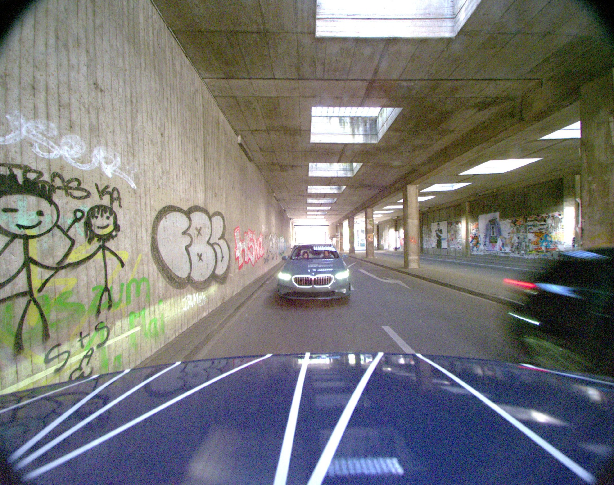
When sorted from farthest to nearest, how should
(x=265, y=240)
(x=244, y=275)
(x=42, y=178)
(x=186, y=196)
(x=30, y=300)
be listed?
(x=265, y=240) > (x=244, y=275) > (x=186, y=196) > (x=42, y=178) > (x=30, y=300)

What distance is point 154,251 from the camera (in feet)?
9.98

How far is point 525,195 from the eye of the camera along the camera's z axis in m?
13.1

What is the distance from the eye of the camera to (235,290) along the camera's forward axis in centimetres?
631

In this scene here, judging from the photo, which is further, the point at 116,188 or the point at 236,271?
the point at 236,271

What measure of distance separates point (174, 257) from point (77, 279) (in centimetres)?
147

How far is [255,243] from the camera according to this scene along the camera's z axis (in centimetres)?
907

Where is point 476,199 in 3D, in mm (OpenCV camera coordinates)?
(12941, -3483, 16598)

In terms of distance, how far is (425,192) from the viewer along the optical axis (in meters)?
14.8

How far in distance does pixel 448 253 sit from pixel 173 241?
22.8 meters

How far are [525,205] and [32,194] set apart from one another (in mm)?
19243

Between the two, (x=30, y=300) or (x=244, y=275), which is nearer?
(x=30, y=300)

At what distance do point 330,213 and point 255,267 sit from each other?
691 inches

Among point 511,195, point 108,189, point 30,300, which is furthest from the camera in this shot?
point 511,195

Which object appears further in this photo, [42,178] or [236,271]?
[236,271]

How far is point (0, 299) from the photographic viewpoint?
1.50 m

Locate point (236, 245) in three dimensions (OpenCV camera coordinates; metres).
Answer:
(-2.19, 0.02, 6.62)

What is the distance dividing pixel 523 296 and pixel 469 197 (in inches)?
741

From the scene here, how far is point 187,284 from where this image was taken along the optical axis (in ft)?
12.6

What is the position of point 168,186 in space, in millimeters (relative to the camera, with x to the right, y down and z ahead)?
(-2193, -917, 3372)

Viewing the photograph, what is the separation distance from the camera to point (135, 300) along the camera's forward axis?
2680 millimetres

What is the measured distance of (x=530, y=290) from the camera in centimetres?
225

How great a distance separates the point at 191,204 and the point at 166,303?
5.96 feet
